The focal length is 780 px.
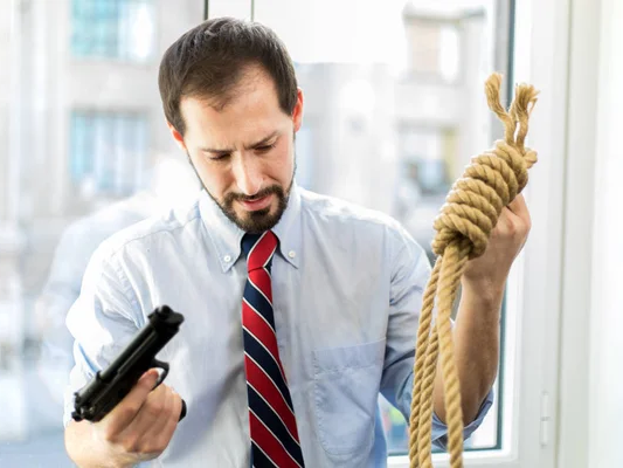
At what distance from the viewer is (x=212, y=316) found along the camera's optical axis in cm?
115

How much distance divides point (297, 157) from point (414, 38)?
12.5 inches

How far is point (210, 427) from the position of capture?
1137mm

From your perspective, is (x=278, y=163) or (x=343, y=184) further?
(x=343, y=184)

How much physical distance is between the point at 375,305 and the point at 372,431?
189 mm

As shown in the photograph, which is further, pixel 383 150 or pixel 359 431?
pixel 383 150

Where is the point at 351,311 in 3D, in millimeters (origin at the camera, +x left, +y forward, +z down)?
(-61, 1192, 119)

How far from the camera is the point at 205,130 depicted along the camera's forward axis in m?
1.07

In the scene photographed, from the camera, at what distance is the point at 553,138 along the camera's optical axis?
1.43 metres

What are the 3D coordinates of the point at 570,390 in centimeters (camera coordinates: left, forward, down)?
(-49, 146, 29)

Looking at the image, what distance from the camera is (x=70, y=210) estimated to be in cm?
130

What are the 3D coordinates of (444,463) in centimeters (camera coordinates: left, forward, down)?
(-24, 141, 41)

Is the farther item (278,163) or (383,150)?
(383,150)

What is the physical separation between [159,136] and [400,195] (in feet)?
1.52

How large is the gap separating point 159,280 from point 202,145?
22 centimetres

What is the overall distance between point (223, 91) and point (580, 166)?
28.6 inches

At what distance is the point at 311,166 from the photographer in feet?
4.70

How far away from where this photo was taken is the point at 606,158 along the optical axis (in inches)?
55.1

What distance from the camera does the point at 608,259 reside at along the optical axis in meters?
1.40

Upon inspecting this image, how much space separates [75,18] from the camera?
1.28 meters

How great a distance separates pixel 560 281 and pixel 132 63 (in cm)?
87
